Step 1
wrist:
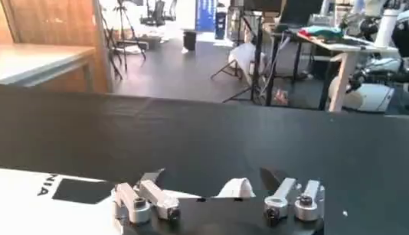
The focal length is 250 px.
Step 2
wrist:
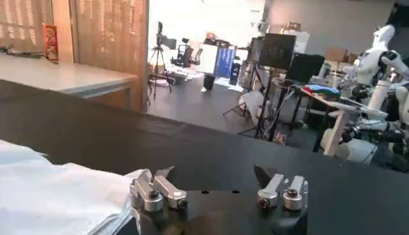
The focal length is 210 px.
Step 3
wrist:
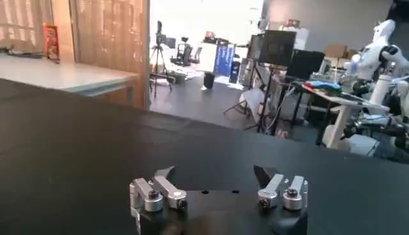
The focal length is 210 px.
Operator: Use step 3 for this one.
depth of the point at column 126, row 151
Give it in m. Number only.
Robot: 0.419
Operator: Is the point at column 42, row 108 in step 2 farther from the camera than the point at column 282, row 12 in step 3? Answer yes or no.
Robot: no
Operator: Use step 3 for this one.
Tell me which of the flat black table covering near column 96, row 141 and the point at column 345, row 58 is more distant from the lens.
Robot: point at column 345, row 58
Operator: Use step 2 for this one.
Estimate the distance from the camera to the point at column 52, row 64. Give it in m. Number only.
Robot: 1.229
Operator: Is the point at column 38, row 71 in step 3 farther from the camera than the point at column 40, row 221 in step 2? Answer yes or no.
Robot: yes
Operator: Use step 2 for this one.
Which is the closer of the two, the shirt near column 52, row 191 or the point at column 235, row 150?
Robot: shirt near column 52, row 191
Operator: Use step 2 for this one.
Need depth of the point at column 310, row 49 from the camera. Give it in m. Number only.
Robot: 6.362
